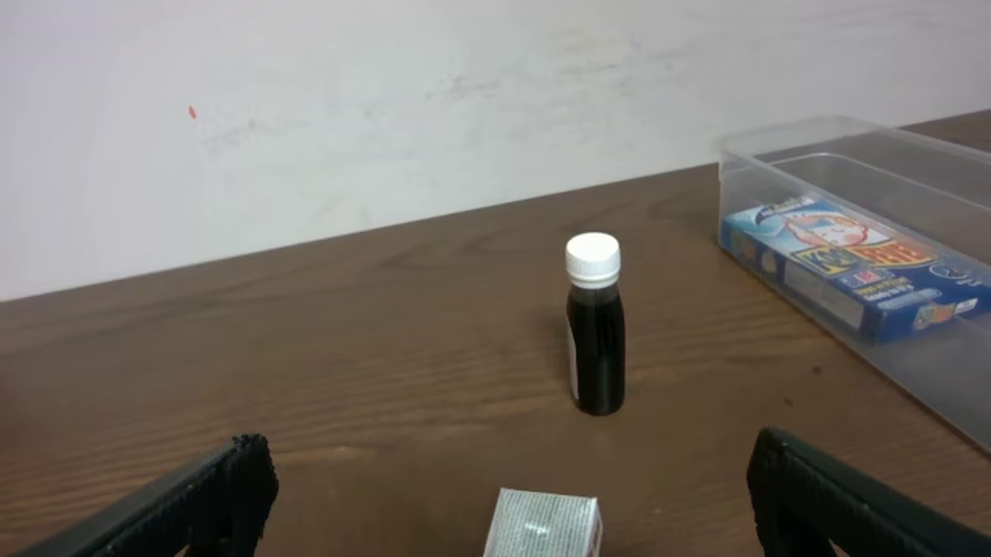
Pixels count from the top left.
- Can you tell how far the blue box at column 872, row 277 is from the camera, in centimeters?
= 31.7
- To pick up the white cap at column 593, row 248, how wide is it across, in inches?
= 1.2
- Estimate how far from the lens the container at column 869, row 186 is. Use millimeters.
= 417
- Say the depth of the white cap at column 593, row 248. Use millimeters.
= 276
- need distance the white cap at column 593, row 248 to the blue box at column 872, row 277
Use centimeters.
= 19.1
